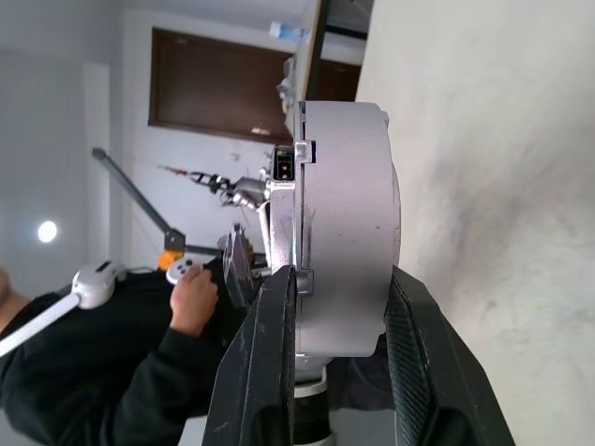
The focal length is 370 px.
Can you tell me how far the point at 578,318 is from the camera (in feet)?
0.596

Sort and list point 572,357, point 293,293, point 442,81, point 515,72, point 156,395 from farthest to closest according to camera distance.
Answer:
point 156,395 → point 442,81 → point 515,72 → point 572,357 → point 293,293

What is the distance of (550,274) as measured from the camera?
7.90 inches

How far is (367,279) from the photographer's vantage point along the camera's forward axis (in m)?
0.092

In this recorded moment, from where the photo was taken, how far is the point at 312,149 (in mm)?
95

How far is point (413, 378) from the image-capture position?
0.071m

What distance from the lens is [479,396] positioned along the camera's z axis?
0.209 ft

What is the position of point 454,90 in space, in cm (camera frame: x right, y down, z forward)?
(13.8, -11.6, 32.5)

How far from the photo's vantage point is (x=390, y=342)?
0.292ft

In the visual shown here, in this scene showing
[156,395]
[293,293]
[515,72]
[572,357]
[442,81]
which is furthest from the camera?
[156,395]

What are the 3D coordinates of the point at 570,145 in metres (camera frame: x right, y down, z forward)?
(0.145, -0.041, 0.197)

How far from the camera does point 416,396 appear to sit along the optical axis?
69 millimetres

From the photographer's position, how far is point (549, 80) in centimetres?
21.8

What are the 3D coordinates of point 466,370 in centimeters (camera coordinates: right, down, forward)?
(3.1, 2.7, 6.8)

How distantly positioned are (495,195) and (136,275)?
77.4 cm

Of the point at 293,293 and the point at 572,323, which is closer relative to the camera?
the point at 293,293

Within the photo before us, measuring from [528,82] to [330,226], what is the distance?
8.71 inches

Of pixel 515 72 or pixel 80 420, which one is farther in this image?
pixel 80 420

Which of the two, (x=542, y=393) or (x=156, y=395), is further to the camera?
(x=156, y=395)

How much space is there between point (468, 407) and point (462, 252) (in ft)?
0.799

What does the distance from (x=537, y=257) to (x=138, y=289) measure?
761mm

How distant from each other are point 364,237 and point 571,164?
0.169 metres

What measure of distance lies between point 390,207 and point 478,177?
0.218 m
